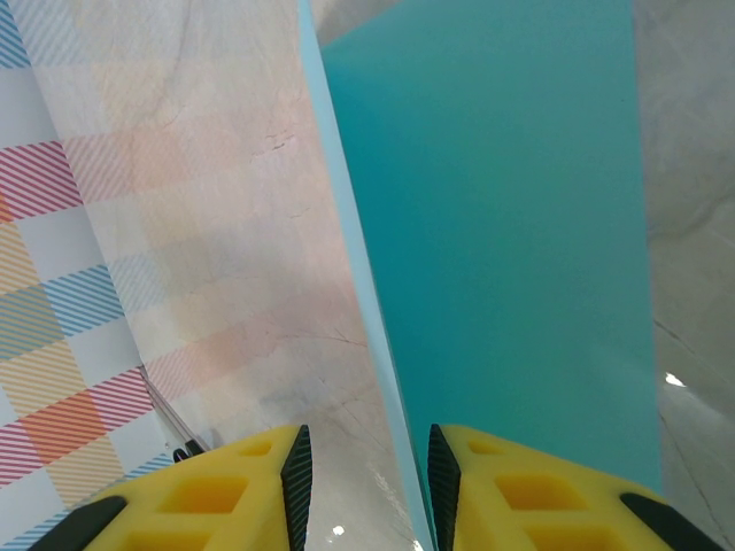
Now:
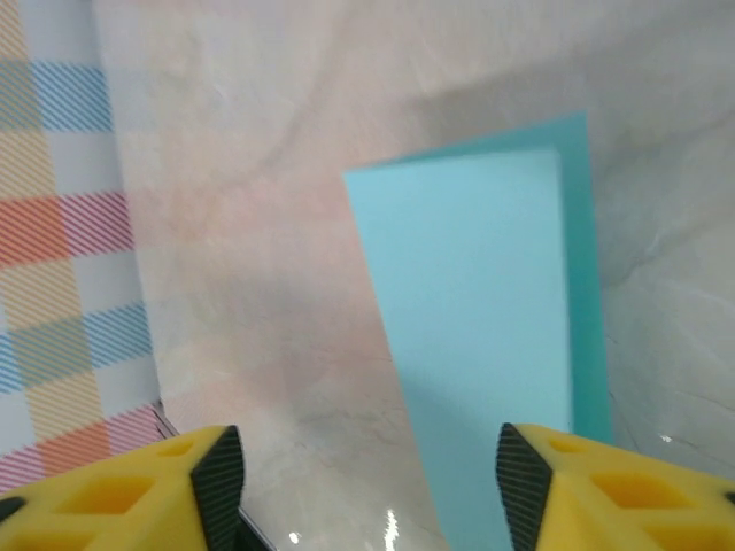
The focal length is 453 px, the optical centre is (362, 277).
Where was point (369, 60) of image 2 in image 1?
out of view
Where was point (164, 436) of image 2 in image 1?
[155, 400]
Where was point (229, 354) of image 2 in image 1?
[185, 321]
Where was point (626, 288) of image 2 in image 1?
[698, 245]
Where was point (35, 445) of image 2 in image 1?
[16, 421]
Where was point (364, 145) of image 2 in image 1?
[269, 35]
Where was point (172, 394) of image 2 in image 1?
[149, 358]
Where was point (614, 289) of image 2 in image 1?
[674, 247]
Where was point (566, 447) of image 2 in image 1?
on the gripper
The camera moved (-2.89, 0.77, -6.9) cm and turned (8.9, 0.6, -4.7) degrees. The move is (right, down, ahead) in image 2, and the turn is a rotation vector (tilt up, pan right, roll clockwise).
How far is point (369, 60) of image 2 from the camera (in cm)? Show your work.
In image 1: out of view, so can't triangulate
Depth ~ 21.9 cm
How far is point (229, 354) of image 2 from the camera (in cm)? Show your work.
In image 1: (185, 321)
Lens distortion: small
Corrected for the turn = (185, 321) rotated by (-8.9, -0.6, 4.7) degrees = (169, 378)
Shift in x = 169 - 229 = -60 px
Pixels from centre = 169 - 362 = -193 px
Depth = (focal length * move right - pixels from centre * move ahead) / shift = (453 * (-2.89) - (-193) * (-6.9)) / (-60) = (-1309.17 - 1331.7) / (-60) = -2640.87 / (-60) = 44.0 cm
